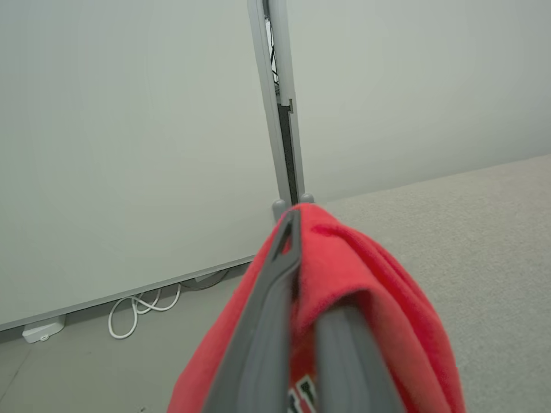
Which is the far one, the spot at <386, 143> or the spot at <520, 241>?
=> the spot at <386, 143>
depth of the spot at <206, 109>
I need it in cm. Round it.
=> 63 cm
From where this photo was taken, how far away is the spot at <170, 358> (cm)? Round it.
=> 69 cm
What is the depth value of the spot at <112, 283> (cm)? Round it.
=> 79 cm
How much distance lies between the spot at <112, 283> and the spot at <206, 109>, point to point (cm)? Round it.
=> 53 cm
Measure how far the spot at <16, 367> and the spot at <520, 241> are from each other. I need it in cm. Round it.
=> 111 cm
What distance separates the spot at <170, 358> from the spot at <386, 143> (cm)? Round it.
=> 78 cm
